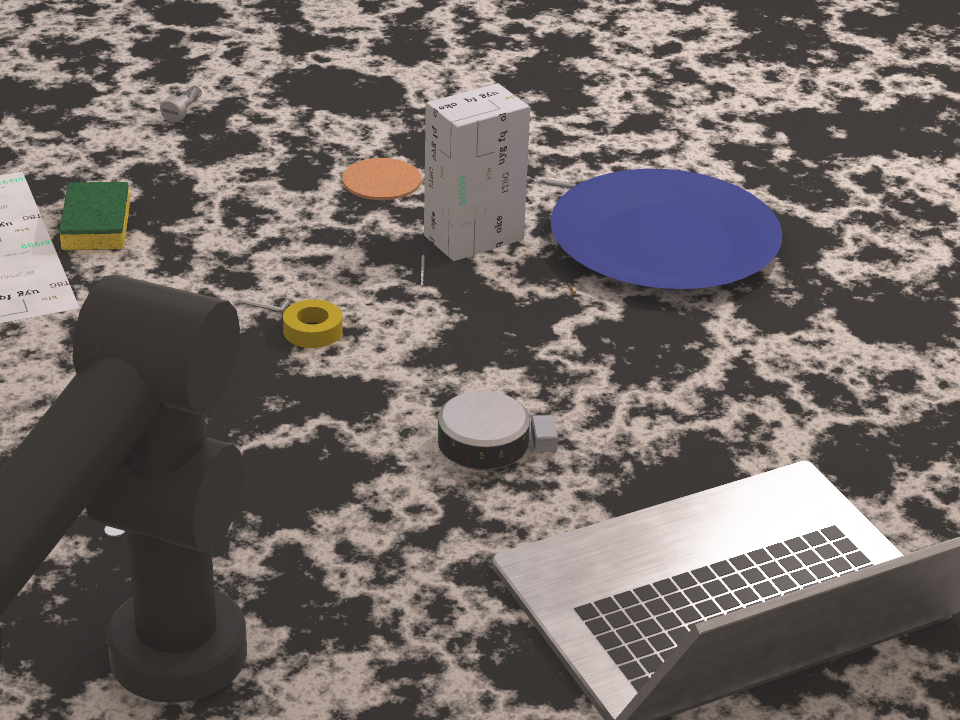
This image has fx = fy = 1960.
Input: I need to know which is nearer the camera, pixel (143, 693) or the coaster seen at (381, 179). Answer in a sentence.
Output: Looking at pixel (143, 693) and the coaster seen at (381, 179), what sits nearer the lens is pixel (143, 693).
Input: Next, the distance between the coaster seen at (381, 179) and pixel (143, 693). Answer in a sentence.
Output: The direct distance between the coaster seen at (381, 179) and pixel (143, 693) works out to 0.84 m.
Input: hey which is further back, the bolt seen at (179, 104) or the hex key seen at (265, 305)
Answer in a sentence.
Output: For the bolt seen at (179, 104) versus the hex key seen at (265, 305), the deeper object is the bolt.
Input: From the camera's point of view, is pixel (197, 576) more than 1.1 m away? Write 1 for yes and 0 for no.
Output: 1
